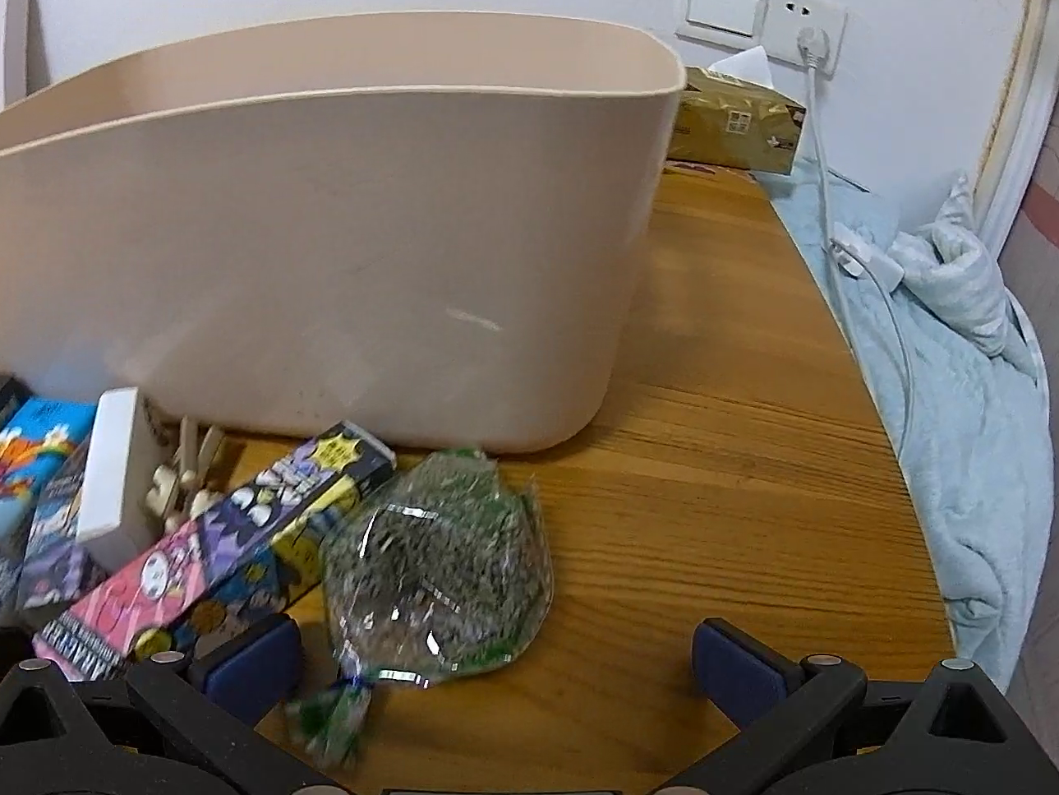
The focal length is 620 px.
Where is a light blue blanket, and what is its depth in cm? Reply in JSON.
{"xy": [946, 413], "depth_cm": 34.9}
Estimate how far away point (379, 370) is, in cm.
16.3
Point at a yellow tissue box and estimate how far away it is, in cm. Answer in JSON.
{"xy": [737, 121], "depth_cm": 38.9}
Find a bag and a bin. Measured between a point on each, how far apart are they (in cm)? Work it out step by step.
Bag: pixel (437, 569), depth ≈ 14.2 cm
Bin: pixel (281, 256), depth ≈ 13.4 cm
Gap in the image plane ≈ 8.4 cm
Depth gap = 14.2 - 13.4 = 0.8 cm
Straight-line distance = √(gap in the image plane² + depth gap²) = √(8.4² + 0.8²) = 8.4 cm
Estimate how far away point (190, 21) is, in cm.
48.2
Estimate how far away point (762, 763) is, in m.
0.06
